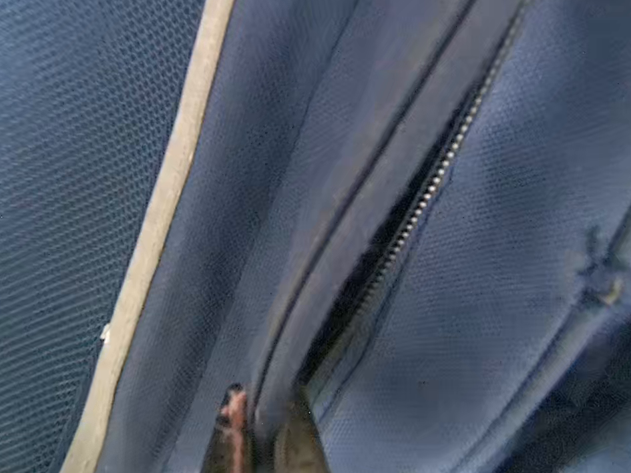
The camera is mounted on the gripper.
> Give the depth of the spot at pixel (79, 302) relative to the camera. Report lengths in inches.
Approximately 4.1 in.
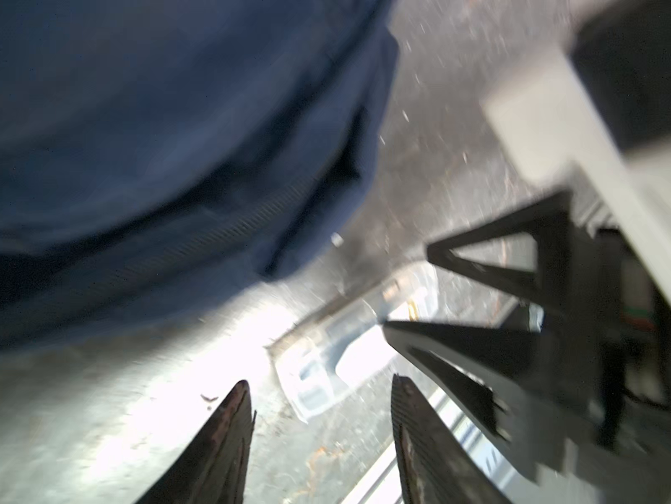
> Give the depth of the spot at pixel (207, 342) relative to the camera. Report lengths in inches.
Approximately 5.8 in.
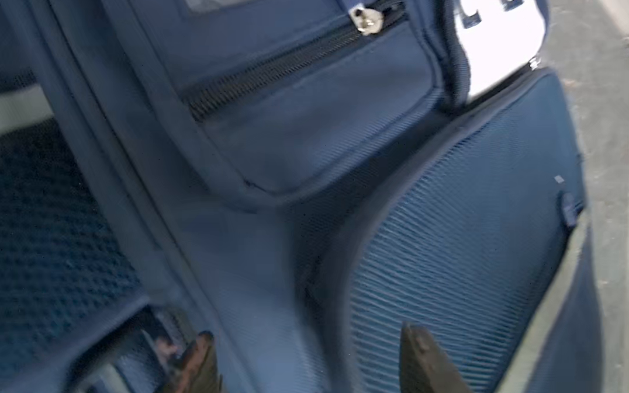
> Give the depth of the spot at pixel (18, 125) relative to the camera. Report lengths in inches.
Approximately 4.2 in.
